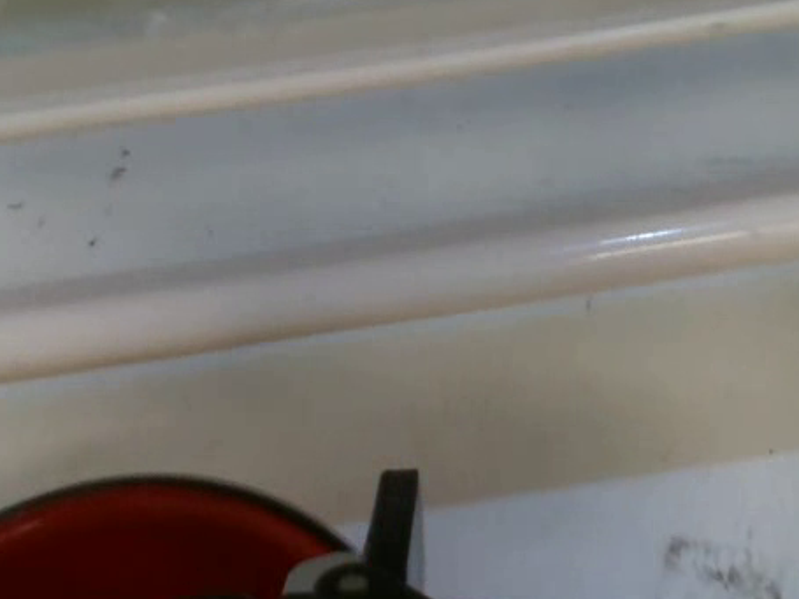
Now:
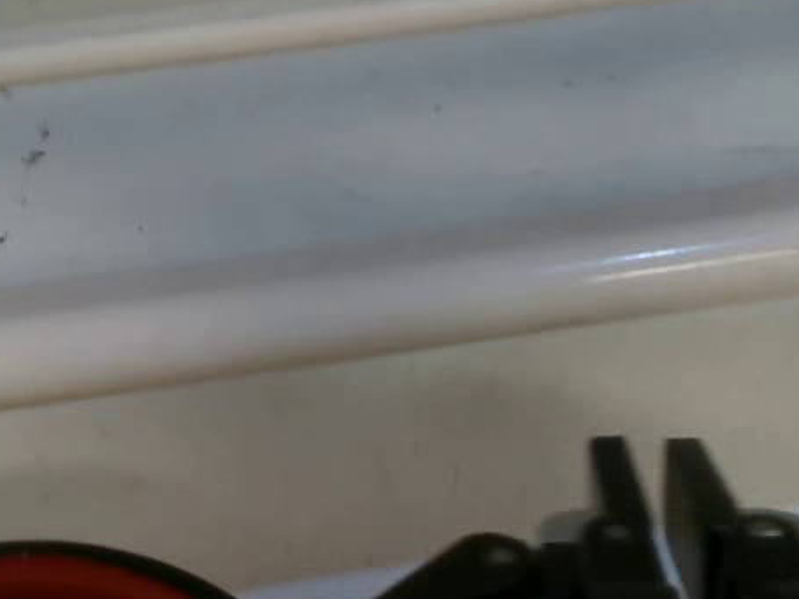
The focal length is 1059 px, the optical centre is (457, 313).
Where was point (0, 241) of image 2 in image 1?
[91, 244]
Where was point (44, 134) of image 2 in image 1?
[125, 156]
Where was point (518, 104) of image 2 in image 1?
[528, 125]
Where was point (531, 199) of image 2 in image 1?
[539, 205]
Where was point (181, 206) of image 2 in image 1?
[242, 214]
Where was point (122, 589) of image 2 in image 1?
[221, 509]
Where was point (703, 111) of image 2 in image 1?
[685, 129]
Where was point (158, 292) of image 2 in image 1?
[263, 268]
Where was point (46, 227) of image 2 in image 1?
[128, 233]
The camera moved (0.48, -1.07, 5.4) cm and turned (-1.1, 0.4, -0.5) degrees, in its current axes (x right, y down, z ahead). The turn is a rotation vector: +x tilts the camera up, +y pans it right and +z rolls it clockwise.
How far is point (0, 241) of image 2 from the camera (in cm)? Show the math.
Match in image 1: (91, 244)
Lens distortion: small
With the camera's turn undone = (91, 244) rotated by (1.1, -0.4, 0.5) degrees = (83, 220)
Parallax in x = 83 - 0 = 83 px
Pixels from centre = 83 - 457 = -374 px
Depth = (focal length · move right - pixels from centre · move ahead) / parallax = (1059 · 0.48 - (-374) · 5.4) / 83 = (508.32 - (-2019.6)) / 83 = 2527.92 / 83 = 30.5 cm
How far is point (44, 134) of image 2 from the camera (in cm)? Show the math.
Match in image 1: (125, 156)
Lens distortion: small
With the camera's turn undone = (125, 156) rotated by (1.1, -0.4, 0.5) degrees = (117, 132)
Parallax in x = 117 - 44 = 73 px
Pixels from centre = 117 - 457 = -340 px
Depth = (focal length · move right - pixels from centre · move ahead) / parallax = (1059 · 0.48 - (-340) · 5.4) / 73 = (508.32 - (-1836)) / 73 = 2344.32 / 73 = 32.1 cm
